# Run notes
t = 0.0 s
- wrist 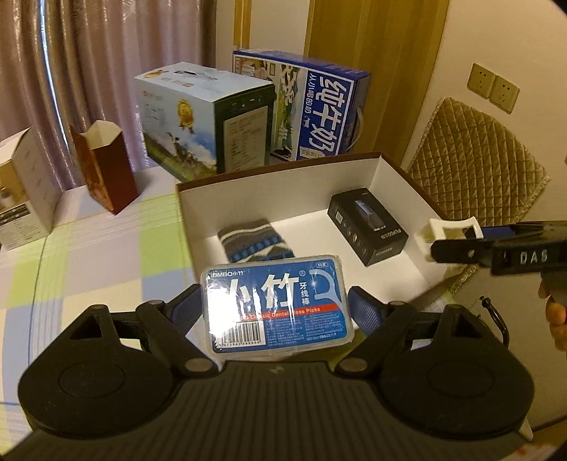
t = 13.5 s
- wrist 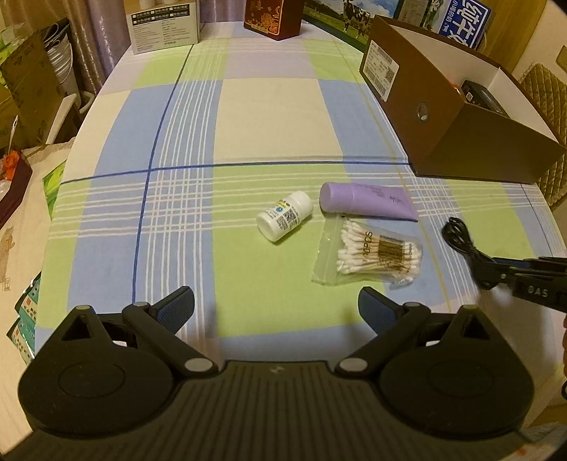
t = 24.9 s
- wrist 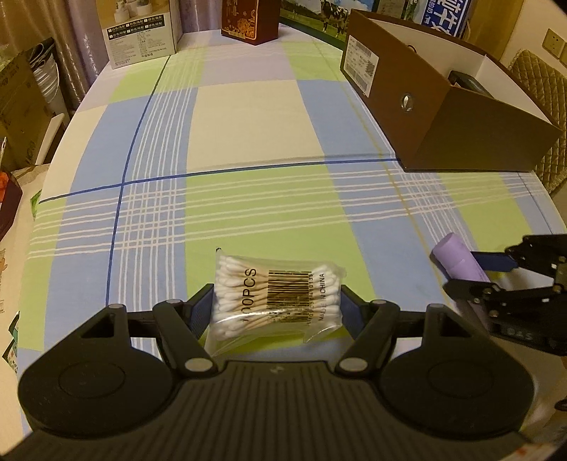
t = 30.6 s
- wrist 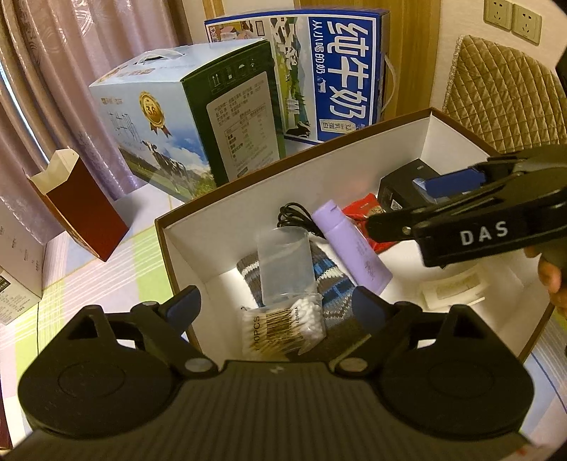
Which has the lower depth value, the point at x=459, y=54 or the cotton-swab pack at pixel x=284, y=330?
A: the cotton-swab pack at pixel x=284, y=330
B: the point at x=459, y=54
A
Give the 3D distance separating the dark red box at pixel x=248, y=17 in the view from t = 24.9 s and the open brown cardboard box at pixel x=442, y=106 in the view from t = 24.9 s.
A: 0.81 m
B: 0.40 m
B
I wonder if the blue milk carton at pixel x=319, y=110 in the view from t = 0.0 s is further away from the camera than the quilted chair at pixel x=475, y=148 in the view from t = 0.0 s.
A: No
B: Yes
A
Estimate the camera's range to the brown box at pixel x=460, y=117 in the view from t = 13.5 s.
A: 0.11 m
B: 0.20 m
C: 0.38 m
B
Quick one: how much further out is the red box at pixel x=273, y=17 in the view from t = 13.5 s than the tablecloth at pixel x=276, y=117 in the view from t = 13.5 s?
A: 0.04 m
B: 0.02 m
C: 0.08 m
C
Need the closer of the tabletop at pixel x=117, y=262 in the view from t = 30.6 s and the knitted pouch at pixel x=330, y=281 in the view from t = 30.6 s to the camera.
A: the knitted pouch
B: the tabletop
A
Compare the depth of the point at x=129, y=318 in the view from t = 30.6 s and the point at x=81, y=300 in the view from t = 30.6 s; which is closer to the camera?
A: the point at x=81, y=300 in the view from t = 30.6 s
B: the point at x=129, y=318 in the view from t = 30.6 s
B
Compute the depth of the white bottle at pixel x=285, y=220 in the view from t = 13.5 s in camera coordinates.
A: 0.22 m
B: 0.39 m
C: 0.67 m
A
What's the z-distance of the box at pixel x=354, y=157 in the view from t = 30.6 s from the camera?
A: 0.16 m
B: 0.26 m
B
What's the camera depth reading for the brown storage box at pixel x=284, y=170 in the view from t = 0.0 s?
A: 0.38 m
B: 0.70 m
A
